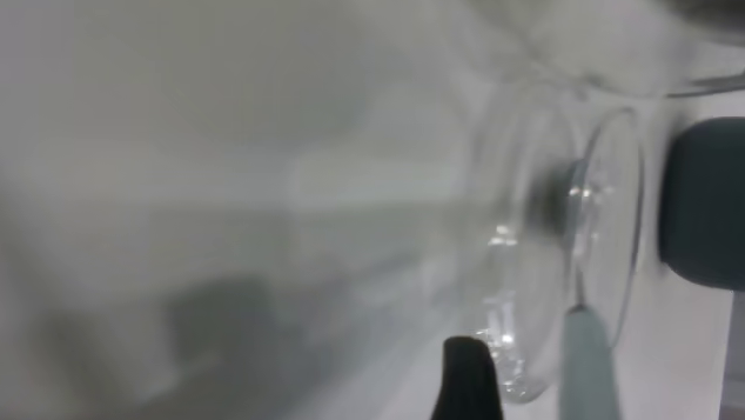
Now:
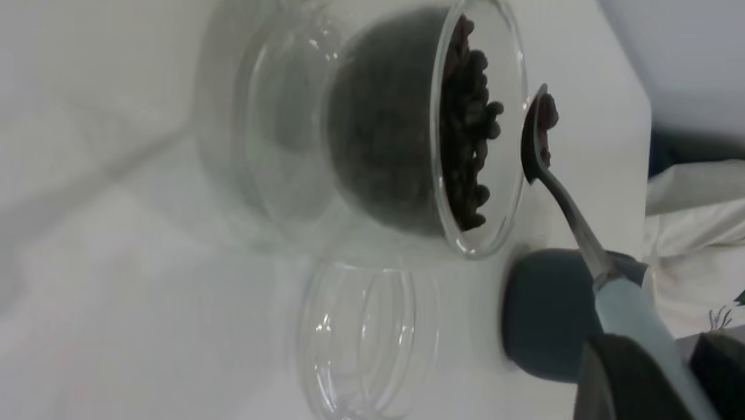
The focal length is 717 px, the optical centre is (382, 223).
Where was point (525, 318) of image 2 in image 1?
[700, 207]
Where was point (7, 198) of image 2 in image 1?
out of view
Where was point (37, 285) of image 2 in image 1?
[30, 134]
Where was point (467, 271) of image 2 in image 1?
[634, 145]
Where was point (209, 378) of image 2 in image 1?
[354, 311]
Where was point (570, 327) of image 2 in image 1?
out of view
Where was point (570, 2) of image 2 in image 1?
out of view
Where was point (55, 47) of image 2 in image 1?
out of view
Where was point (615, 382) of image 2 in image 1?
on the gripper
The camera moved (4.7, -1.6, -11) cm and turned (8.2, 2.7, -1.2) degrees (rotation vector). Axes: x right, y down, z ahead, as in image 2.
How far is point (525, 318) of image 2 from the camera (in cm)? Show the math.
Same point in image 1: (700, 207)
Lens distortion: small
With the camera's turn undone = (700, 207) rotated by (-8.2, -2.7, 1.2) degrees = (662, 316)
Shift in x = 662 - 525 = 137 px
Pixels from centre = 662 - 382 = 280 px
Depth = (focal length · move right - pixels from centre · move ahead) / shift = (717 · 4.7 - 280 · (-11)) / 137 = (3369.9 - (-3080)) / 137 = 6449.9 / 137 = 47.1 cm
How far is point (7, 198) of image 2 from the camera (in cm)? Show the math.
Same point in image 1: out of view, so can't triangulate
Depth ≈ 18.3 cm
